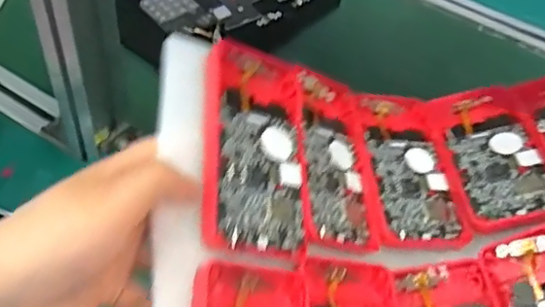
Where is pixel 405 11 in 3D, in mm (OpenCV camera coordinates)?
(175, -187, 750)

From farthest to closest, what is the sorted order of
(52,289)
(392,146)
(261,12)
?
1. (261,12)
2. (392,146)
3. (52,289)

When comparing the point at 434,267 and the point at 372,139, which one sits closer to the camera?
the point at 434,267

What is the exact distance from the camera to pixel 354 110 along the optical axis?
1.336 feet

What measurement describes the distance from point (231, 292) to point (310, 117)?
14.3cm

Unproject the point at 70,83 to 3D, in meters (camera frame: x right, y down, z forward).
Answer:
(-0.150, -0.052, 0.425)

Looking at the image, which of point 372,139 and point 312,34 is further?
point 312,34

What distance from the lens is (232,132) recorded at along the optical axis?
1.032ft

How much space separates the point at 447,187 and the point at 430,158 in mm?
25

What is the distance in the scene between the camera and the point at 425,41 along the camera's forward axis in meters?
0.745

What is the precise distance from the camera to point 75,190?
264mm

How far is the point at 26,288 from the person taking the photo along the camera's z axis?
0.233 m

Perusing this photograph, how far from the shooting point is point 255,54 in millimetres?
350

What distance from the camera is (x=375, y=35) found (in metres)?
0.771

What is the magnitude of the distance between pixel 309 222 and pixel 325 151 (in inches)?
2.47

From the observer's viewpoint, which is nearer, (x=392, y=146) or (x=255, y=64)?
(x=255, y=64)

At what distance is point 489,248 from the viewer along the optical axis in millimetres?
348

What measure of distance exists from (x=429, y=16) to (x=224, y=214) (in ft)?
1.780

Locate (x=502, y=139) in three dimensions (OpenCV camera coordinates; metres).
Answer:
(0.161, -0.010, 0.399)

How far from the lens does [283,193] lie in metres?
0.316

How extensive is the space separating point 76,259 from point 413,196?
0.221 meters

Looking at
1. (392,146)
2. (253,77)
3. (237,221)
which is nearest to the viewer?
(237,221)

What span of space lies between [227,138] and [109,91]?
0.573 feet
